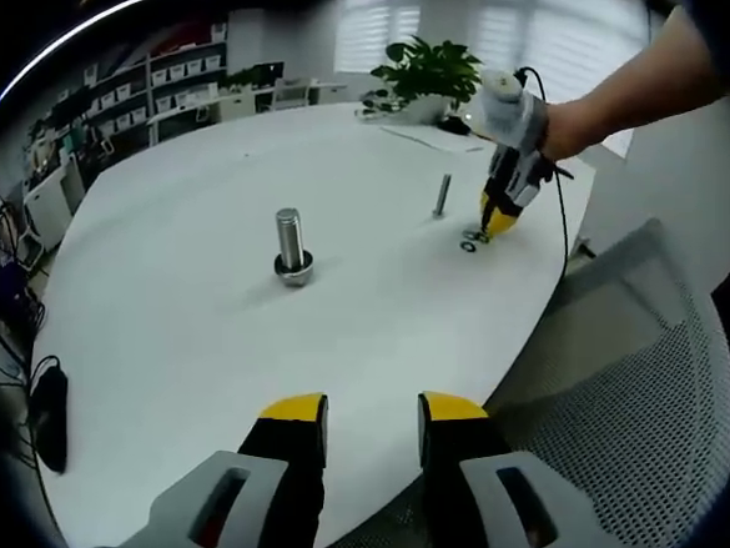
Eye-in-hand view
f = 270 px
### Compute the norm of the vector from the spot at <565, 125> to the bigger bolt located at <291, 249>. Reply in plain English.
In the real scene, the spot at <565, 125> and the bigger bolt located at <291, 249> are separated by 30.2 cm, point to point.

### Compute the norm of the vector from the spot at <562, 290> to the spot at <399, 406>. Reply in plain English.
In the real scene, the spot at <562, 290> and the spot at <399, 406> are separated by 24.6 cm, point to point.

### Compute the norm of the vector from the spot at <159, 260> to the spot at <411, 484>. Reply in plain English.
In the real scene, the spot at <159, 260> and the spot at <411, 484> are separated by 33.8 cm, point to point.

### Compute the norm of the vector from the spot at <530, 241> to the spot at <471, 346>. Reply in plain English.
In the real scene, the spot at <530, 241> and the spot at <471, 346> are separated by 22.5 cm, point to point.

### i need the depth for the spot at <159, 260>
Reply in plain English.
Relative to the camera, the spot at <159, 260> sits at a depth of 24.8 cm.

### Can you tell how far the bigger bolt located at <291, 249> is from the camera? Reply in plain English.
Along the camera's viewing axis, the bigger bolt located at <291, 249> is 21.5 cm out.

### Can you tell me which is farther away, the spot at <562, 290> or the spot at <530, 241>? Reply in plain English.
Comparing how far the spot at <562, 290> and the spot at <530, 241> are from the camera, the farther is the spot at <530, 241>.

